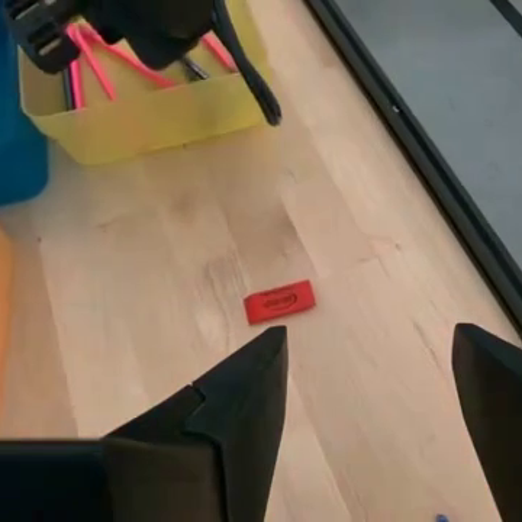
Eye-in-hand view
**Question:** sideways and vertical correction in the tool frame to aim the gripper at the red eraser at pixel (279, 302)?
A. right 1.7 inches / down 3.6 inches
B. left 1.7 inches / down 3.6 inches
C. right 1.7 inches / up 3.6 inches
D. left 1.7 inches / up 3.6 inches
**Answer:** B

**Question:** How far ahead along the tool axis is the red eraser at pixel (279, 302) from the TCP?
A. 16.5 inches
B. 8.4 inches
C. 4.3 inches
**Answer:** B

